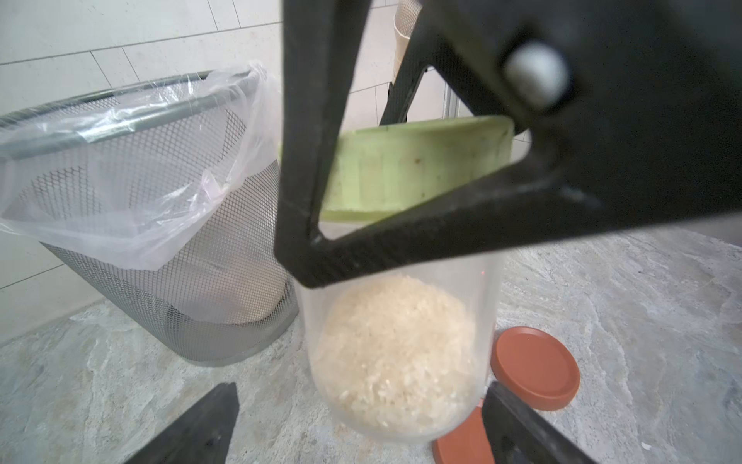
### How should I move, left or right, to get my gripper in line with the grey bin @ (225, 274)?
Left, judging by the image.

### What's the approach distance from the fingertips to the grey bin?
Something like 194 mm.

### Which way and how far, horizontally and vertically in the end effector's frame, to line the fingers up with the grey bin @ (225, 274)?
Move the gripper 158 mm to the left and 80 mm down.

